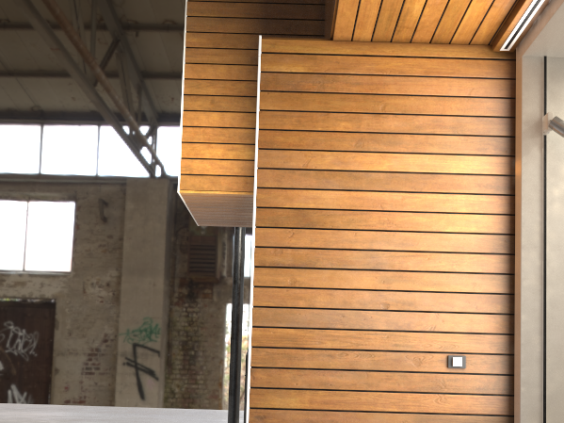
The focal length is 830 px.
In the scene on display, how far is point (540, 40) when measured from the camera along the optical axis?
5.38 meters

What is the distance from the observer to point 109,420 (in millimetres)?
11802

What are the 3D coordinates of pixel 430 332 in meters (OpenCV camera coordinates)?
(0.99, 0.80, 5.50)

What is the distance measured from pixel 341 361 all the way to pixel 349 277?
1.84 ft

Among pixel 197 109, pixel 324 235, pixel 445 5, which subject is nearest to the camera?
pixel 445 5

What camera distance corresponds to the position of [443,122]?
574 cm

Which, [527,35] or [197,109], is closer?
[527,35]

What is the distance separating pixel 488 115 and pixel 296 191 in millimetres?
1408

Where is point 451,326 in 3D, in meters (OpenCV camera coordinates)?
(1.13, 0.76, 5.48)

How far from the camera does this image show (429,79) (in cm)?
580

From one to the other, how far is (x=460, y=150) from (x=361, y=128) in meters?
0.69

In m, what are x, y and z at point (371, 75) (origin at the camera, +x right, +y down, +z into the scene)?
(0.61, -0.92, 5.81)

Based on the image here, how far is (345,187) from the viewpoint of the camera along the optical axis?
566 cm

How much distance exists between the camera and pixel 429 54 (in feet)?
19.1

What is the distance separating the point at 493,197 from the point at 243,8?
110 inches

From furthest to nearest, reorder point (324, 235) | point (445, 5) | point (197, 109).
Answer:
1. point (197, 109)
2. point (324, 235)
3. point (445, 5)

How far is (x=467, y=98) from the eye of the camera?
5.78 metres

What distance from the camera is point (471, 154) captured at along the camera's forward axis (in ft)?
18.7

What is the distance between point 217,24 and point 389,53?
1.88m

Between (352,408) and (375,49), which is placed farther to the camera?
(375,49)

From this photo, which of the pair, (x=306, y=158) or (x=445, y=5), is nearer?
(x=445, y=5)

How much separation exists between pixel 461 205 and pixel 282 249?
1239 mm

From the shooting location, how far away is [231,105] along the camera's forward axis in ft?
23.0
